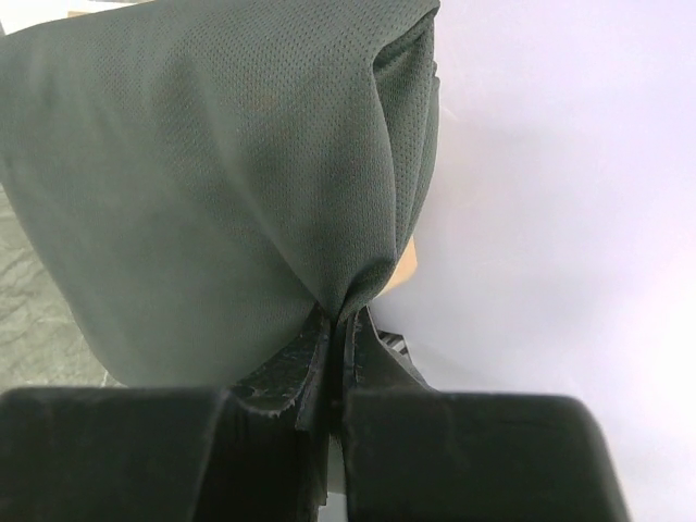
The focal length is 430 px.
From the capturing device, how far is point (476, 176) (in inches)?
13.72

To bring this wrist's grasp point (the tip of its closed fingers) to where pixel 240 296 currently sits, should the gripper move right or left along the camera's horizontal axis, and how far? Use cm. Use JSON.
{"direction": "left", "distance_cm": 3.6}

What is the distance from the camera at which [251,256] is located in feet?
0.47

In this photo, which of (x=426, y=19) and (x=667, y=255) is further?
(x=667, y=255)

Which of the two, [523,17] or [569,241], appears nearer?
[523,17]

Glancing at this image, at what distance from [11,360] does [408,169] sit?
294 mm

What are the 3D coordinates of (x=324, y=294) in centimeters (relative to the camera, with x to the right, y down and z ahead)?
(-1.0, 1.0, 12.7)

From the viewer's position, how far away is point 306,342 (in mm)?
103

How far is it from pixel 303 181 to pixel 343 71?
1.17 inches

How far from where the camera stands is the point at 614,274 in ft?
0.99

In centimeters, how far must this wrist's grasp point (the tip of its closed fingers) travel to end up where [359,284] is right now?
2.6

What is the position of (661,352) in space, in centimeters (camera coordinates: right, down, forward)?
(22.1, 6.8, 30.6)

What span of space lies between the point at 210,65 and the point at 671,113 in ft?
0.84

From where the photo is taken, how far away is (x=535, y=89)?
28.8 centimetres

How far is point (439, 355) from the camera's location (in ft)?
1.57

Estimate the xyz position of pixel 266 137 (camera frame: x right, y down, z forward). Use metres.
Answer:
(-0.024, -0.032, 0.114)

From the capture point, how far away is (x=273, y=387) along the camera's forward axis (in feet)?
0.25

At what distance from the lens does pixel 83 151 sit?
0.536 feet

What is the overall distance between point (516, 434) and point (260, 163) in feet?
0.34

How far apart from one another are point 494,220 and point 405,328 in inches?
7.72

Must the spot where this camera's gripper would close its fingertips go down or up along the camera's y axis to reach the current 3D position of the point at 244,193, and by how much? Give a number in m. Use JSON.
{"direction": "up", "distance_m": 0.038}

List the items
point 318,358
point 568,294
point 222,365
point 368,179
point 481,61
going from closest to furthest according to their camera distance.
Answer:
1. point 318,358
2. point 368,179
3. point 222,365
4. point 481,61
5. point 568,294

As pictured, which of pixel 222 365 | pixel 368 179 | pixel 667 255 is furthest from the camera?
pixel 667 255

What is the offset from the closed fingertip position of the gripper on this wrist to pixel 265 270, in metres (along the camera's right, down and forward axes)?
(-0.025, -0.015, -0.006)

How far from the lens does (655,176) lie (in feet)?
0.85

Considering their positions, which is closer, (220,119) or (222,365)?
(220,119)

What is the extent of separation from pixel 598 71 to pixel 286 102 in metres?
0.23
